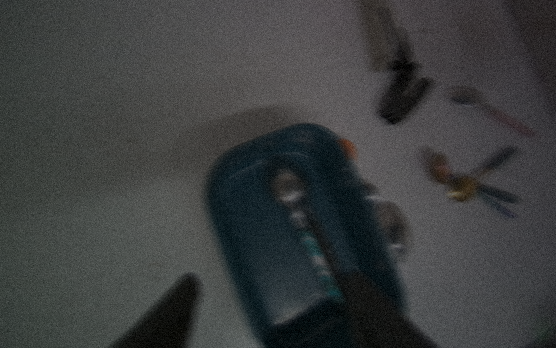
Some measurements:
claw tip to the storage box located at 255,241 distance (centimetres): 16.2
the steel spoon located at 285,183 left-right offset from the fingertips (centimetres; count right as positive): 1.4
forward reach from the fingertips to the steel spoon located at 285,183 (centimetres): 15.7
